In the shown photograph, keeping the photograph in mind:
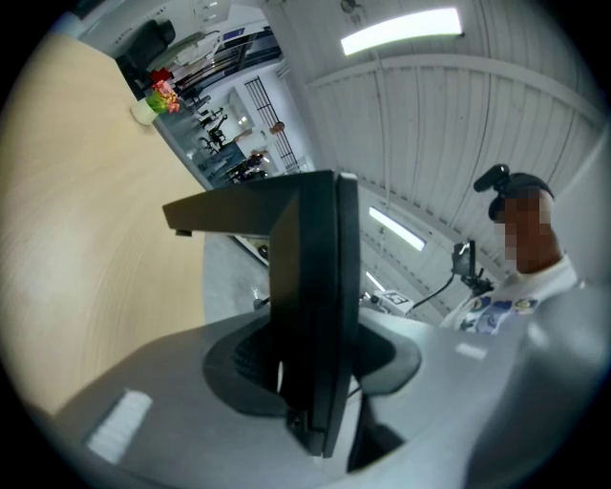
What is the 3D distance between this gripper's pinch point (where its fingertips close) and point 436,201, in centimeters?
223.9

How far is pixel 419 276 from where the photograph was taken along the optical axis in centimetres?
265.5

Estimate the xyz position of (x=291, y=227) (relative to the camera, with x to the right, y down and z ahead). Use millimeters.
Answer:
(-7, -6, 65)

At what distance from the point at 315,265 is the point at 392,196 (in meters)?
2.559

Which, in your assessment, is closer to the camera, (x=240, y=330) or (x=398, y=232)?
(x=240, y=330)

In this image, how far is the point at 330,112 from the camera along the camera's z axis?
2026 millimetres

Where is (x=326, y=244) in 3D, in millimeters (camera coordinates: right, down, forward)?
(9, 1, 63)

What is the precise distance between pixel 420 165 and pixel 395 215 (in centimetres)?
100.7

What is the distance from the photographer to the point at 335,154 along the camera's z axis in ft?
9.135

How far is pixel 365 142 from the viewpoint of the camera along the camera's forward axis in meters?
1.941

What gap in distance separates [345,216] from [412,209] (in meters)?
2.400

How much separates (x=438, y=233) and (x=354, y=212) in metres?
2.317

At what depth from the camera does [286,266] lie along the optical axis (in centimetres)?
6.6

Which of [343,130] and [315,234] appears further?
[343,130]

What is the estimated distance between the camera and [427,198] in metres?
1.582

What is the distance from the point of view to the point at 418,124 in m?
1.074

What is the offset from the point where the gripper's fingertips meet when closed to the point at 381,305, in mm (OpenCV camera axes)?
(151, 84, 165)

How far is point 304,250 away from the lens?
64 millimetres

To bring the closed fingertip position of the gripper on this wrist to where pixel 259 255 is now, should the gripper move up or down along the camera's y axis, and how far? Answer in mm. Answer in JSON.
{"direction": "down", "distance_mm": 265}

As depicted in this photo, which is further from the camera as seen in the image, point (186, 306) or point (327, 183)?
point (186, 306)

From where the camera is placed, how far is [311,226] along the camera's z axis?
6.3 cm

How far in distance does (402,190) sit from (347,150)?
4.134 ft

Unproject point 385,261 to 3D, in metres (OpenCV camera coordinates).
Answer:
(1.989, 0.516, 3.403)

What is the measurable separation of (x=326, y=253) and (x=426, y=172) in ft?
7.031

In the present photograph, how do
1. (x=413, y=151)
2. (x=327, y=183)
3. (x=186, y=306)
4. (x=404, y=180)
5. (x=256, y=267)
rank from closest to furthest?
(x=327, y=183), (x=186, y=306), (x=413, y=151), (x=404, y=180), (x=256, y=267)

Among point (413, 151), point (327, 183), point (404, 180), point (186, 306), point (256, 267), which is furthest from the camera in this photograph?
point (256, 267)

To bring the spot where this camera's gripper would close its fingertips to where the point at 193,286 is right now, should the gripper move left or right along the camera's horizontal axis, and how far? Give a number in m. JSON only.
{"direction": "left", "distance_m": 0.284}
